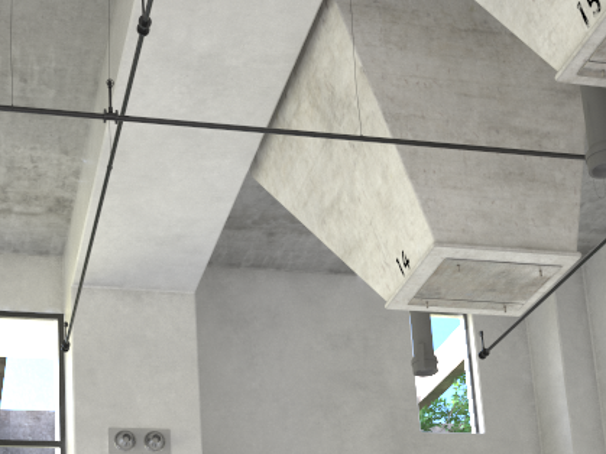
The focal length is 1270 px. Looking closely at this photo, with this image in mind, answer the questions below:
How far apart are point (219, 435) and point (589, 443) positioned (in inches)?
177

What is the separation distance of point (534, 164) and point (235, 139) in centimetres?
301

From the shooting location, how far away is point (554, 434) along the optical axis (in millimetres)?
15677

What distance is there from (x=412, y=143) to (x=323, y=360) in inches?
253

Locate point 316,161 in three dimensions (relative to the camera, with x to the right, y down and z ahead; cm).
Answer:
(11, -54, 1132)

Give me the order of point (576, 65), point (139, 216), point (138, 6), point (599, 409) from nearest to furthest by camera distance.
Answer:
point (576, 65) < point (138, 6) < point (139, 216) < point (599, 409)

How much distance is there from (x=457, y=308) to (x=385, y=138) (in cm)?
177

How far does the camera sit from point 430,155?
10010mm

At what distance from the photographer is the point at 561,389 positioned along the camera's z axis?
15.6 metres

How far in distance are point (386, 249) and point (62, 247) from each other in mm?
5966

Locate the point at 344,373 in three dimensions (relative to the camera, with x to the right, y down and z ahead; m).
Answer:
(0.52, 1.79, 15.70)

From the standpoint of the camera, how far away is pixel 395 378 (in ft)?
52.1

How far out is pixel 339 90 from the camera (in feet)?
35.0

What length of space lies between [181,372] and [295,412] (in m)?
1.74

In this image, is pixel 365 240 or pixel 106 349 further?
pixel 106 349

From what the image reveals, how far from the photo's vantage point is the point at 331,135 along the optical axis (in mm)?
9532

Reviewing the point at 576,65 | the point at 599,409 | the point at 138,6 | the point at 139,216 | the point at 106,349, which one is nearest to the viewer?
the point at 576,65

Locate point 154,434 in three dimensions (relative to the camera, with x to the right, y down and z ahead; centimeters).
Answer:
(-162, 222, 1370)

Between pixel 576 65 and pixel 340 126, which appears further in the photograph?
pixel 340 126

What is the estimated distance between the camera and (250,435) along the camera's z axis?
15.0m

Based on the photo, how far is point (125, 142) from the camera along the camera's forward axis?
1193cm

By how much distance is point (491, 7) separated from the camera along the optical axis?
8664 millimetres

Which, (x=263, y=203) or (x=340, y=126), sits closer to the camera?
(x=340, y=126)
